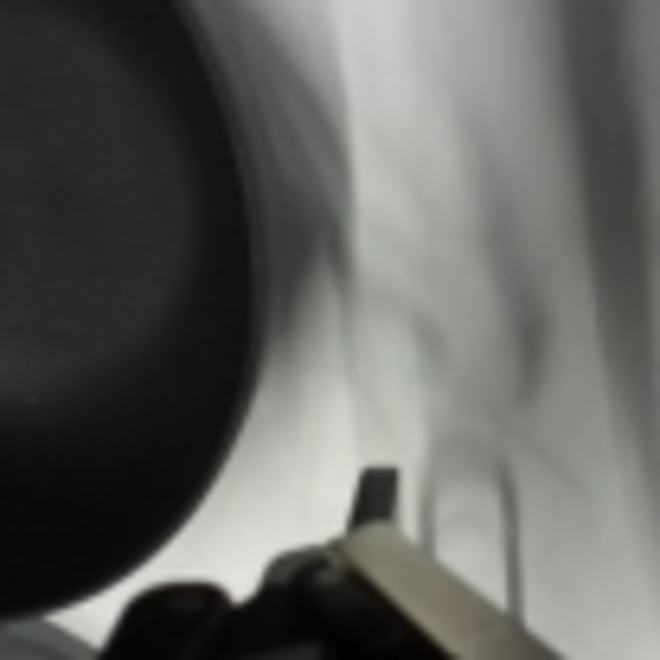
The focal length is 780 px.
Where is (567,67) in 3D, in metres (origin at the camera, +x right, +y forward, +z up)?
(0.055, 0.177, 0.061)

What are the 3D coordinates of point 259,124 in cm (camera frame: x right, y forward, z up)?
(-1.6, 20.0, 5.0)

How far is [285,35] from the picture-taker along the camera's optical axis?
0.632 ft

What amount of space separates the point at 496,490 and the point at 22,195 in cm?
14.8

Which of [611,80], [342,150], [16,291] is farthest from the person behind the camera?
[16,291]

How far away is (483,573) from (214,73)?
153 mm

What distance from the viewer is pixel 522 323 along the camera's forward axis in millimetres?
194

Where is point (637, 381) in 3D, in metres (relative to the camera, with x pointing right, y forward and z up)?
(0.079, 0.189, -0.013)

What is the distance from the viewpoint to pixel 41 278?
0.740 feet

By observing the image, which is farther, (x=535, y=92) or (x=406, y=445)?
(x=406, y=445)

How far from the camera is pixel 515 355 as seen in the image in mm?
196

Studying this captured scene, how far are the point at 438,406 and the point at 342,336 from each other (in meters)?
0.03

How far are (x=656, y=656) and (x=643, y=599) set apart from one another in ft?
0.06

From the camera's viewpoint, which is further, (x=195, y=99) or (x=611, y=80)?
(x=195, y=99)

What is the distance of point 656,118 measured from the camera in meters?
0.17

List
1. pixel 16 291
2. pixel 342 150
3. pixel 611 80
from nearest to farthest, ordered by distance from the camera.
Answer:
pixel 611 80, pixel 342 150, pixel 16 291

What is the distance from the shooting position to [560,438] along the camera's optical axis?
199 mm

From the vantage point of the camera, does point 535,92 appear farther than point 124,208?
No

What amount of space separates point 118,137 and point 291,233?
0.161ft

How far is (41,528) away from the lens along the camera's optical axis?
0.656 ft

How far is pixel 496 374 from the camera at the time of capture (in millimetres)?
199

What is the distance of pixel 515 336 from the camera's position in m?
0.20

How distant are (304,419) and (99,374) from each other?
0.06 meters
